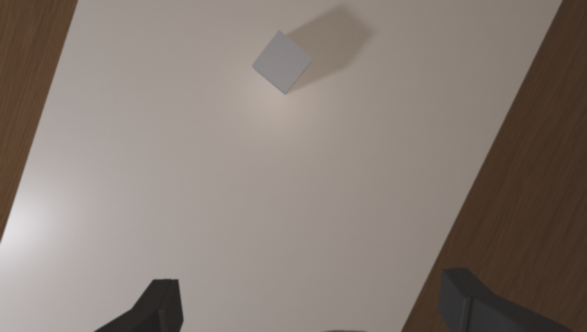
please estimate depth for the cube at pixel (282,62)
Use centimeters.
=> 40.0 centimeters
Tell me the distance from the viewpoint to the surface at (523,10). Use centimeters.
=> 44.9 centimeters
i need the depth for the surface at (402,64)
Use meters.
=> 0.453 meters
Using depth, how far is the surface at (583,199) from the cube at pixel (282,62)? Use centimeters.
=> 132.4 centimeters
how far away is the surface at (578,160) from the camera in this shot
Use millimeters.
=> 1225 millimeters
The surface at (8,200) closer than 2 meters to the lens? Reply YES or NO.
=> YES
